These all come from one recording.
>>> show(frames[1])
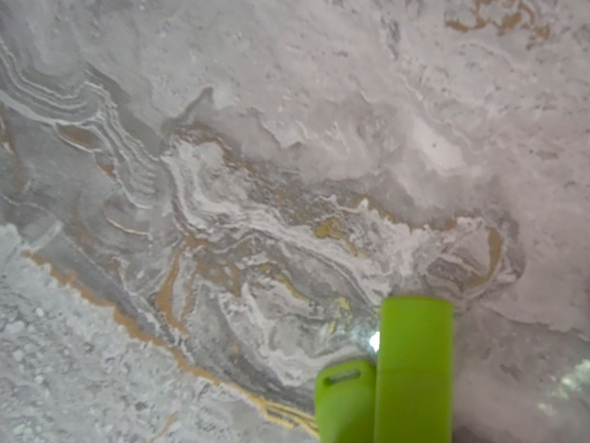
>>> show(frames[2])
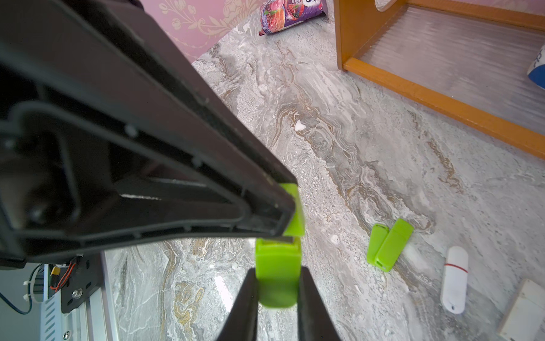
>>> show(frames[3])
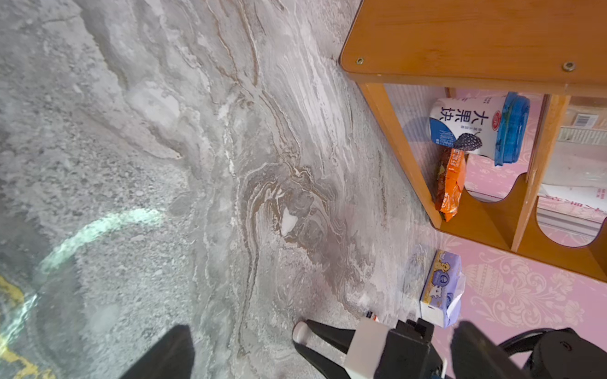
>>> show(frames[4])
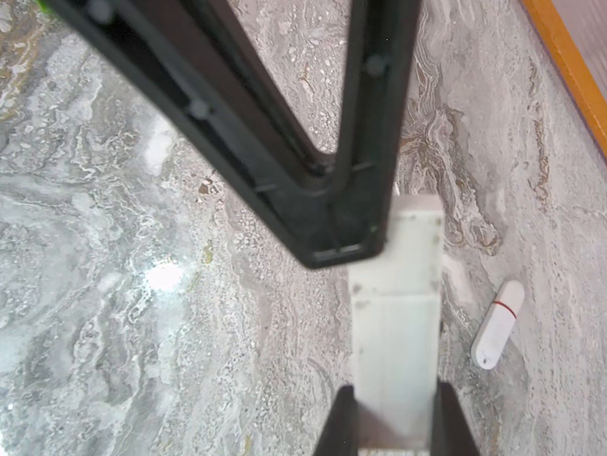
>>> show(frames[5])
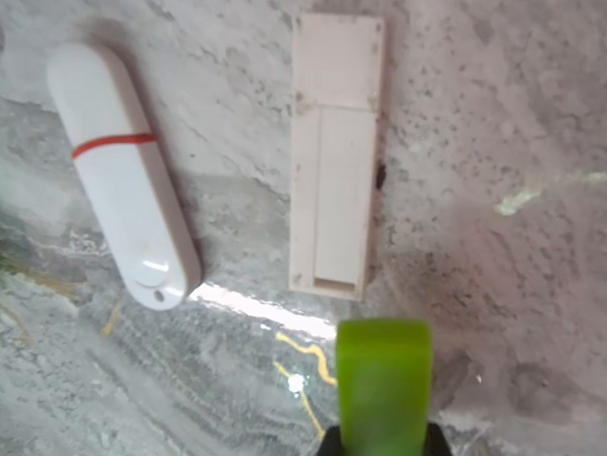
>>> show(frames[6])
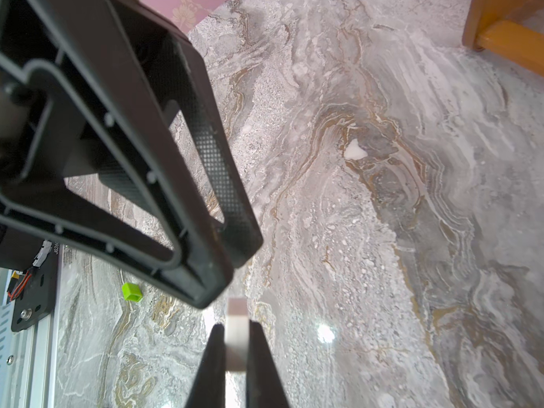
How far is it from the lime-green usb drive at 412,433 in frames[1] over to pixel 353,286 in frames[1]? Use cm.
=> 3.7
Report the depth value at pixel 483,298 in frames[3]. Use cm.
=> 83.0
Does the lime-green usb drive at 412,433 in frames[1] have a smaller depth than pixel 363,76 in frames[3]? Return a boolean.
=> true
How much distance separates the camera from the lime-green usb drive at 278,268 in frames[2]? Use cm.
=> 8.4
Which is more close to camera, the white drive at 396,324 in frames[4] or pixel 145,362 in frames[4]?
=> white drive at 396,324 in frames[4]
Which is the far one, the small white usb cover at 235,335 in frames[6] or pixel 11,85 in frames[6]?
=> small white usb cover at 235,335 in frames[6]
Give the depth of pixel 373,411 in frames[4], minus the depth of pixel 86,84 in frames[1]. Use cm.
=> -5.2
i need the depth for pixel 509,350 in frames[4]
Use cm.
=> 25.7
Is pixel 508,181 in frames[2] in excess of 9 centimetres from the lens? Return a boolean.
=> true
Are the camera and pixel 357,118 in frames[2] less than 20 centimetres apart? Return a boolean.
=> false
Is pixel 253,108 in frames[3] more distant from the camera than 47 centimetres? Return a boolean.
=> false
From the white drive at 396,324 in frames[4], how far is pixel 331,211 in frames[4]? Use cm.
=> 3.0
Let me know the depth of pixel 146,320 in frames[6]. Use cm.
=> 26.3
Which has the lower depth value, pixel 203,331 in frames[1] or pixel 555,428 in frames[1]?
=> pixel 555,428 in frames[1]
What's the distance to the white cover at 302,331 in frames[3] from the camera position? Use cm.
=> 28.6
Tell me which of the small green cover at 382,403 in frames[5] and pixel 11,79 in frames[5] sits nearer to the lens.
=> small green cover at 382,403 in frames[5]
